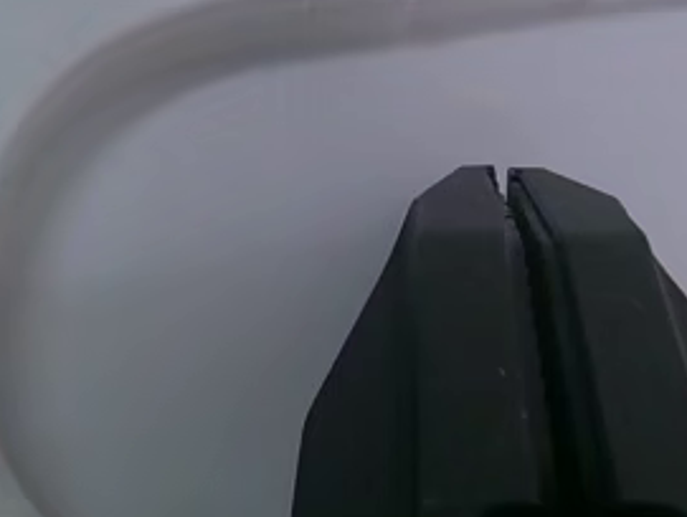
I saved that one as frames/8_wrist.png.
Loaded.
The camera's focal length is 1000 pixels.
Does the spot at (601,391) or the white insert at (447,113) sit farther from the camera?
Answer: The white insert at (447,113)
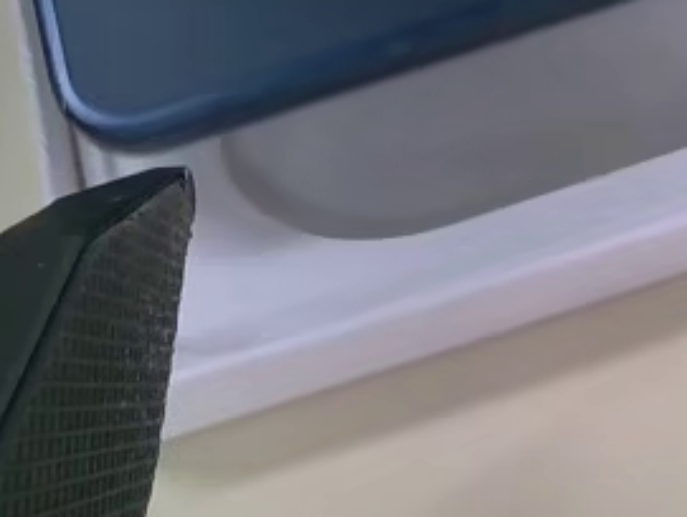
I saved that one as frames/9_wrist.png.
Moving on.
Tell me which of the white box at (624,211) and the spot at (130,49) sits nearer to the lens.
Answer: The spot at (130,49)
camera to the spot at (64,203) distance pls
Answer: 3.4 in
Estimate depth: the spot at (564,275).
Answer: 6.5 in
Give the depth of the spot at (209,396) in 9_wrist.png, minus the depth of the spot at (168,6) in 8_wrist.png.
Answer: 2.7 in
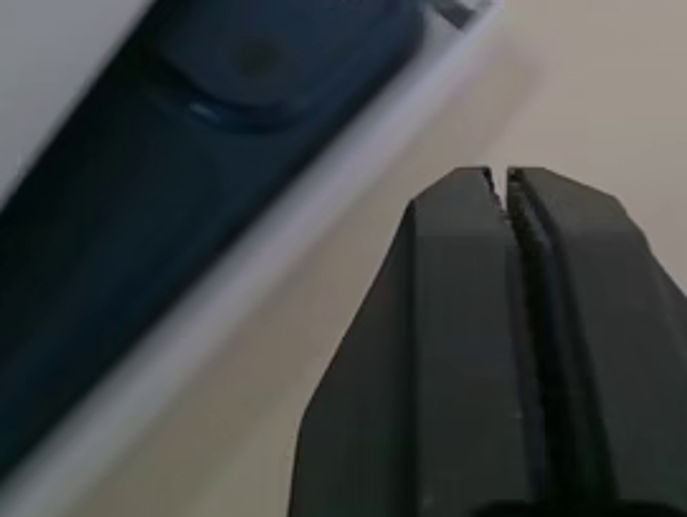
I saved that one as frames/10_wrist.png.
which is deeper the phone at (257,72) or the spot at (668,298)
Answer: The phone at (257,72)
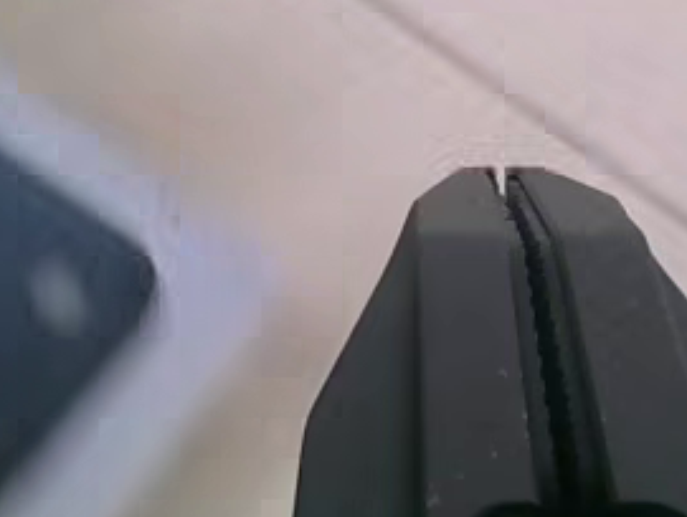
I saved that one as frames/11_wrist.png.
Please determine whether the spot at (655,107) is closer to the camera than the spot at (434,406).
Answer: Nope
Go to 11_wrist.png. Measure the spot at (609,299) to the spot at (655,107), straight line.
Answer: 7.8 in
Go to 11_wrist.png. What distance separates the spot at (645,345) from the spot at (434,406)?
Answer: 0.6 in
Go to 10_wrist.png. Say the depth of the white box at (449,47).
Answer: 6.9 in
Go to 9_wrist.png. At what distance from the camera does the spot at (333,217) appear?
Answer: 6.9 in
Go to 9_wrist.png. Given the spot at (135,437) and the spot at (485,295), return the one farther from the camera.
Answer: The spot at (485,295)
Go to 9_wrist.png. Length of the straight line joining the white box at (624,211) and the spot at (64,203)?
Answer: 4.3 in
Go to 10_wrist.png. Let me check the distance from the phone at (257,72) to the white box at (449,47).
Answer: 1.6 in
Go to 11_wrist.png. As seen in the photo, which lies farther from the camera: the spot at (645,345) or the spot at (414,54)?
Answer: The spot at (414,54)
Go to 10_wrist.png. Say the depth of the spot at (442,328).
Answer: 2.7 in
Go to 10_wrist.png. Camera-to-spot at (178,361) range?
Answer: 5.8 in
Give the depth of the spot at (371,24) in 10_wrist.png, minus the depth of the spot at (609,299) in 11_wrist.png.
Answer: 3.6 in
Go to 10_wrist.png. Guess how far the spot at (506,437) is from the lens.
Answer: 2.5 in
